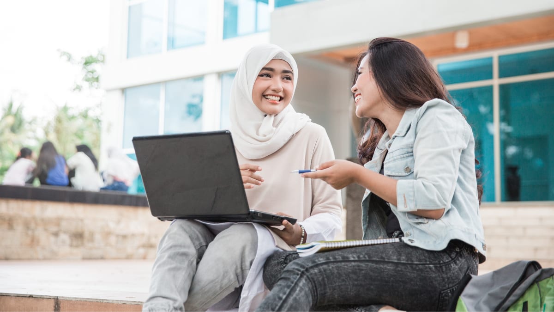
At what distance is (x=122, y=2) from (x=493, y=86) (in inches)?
405

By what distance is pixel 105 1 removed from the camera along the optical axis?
16234 millimetres

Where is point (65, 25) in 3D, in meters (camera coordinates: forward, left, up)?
(28.25, 10.17, 6.28)

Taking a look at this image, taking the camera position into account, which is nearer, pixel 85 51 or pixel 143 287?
pixel 143 287

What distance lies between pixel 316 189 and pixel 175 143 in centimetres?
83

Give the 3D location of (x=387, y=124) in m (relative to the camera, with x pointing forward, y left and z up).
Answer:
(2.22, -0.42, 0.12)

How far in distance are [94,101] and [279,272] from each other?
31.5m

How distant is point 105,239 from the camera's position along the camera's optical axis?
8.14m

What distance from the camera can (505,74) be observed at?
1030cm

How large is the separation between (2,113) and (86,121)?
7.51m

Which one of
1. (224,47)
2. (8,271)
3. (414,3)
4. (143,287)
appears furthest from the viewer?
(224,47)

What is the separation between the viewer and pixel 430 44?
34.2 feet

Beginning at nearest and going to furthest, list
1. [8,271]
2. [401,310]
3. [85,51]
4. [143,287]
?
1. [401,310]
2. [143,287]
3. [8,271]
4. [85,51]

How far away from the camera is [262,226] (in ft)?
7.57

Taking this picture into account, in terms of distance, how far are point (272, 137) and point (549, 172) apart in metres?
8.30

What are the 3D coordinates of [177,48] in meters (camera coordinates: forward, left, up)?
(14.69, 2.47, 2.69)

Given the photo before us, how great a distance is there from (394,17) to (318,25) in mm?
1494

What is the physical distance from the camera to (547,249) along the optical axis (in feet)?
26.5

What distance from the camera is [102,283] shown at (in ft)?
14.5

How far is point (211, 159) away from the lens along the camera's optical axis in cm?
212

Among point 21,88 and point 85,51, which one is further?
point 85,51

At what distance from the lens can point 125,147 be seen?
15.7m

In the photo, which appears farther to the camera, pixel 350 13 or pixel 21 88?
pixel 21 88
